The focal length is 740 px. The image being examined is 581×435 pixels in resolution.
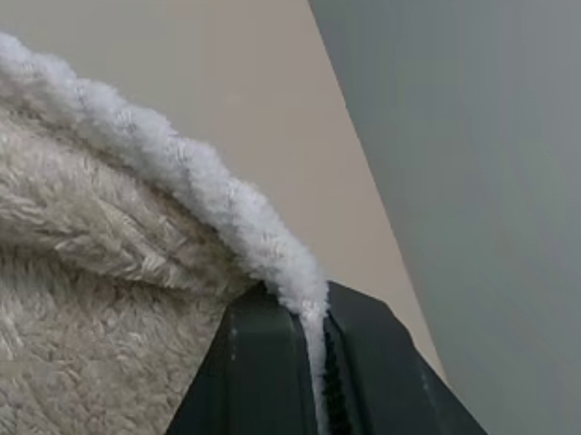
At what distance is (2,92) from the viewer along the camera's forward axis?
0.087 meters

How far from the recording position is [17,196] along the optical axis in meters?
0.081

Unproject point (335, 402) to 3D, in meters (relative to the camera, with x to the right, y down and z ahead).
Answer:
(0.004, 0.019, 0.076)

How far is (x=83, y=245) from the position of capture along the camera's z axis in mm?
84

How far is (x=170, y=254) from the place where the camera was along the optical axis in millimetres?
87

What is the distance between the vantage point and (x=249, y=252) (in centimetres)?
8.3

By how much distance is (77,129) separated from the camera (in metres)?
0.086

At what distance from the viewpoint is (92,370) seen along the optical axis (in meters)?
0.095

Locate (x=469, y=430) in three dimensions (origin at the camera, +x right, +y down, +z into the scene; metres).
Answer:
(0.017, 0.020, 0.072)

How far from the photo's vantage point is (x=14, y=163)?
0.082m

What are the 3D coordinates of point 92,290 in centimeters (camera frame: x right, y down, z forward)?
(-2.6, 0.9, 9.4)

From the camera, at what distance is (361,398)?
7.2 cm
